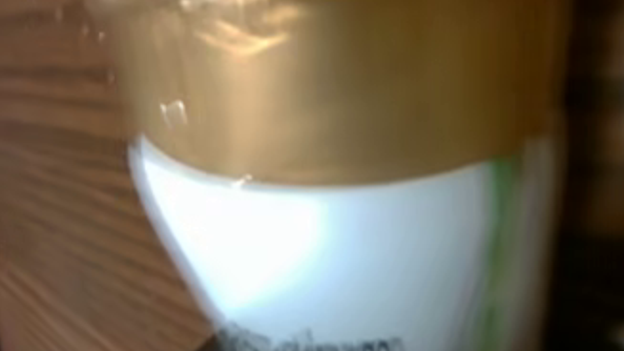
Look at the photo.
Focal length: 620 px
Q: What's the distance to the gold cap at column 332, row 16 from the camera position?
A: 2.5in
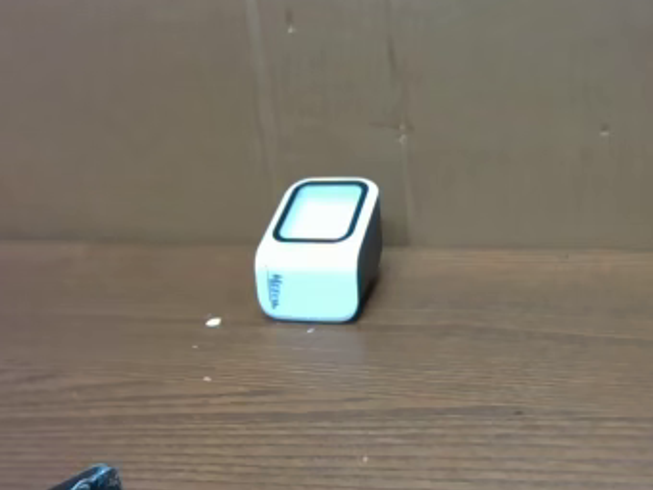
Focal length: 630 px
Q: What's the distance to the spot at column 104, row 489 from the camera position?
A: 3.7in
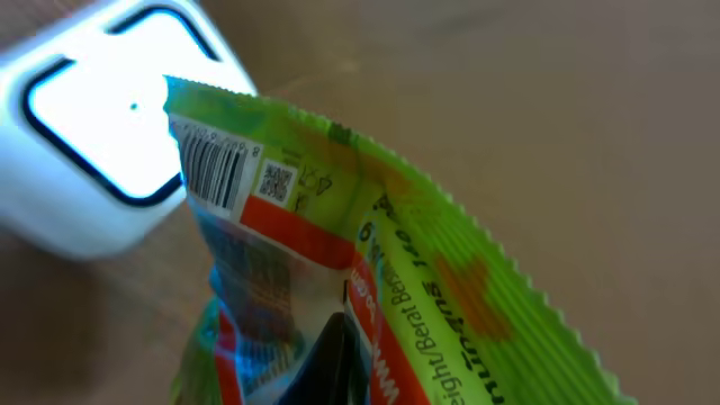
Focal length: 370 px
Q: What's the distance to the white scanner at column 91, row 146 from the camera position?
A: 6.6in
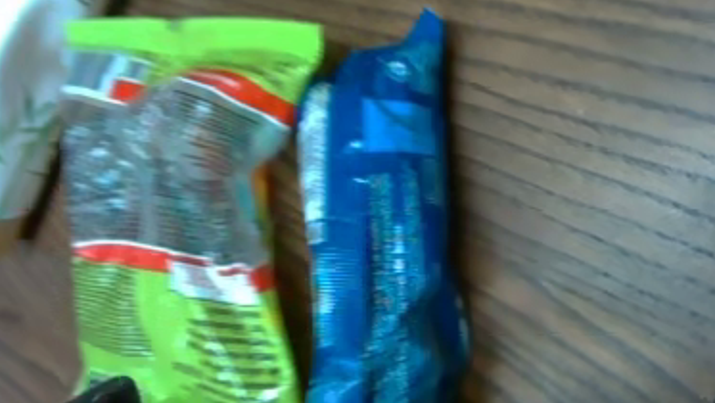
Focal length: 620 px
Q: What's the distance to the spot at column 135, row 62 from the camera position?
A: 10.0in
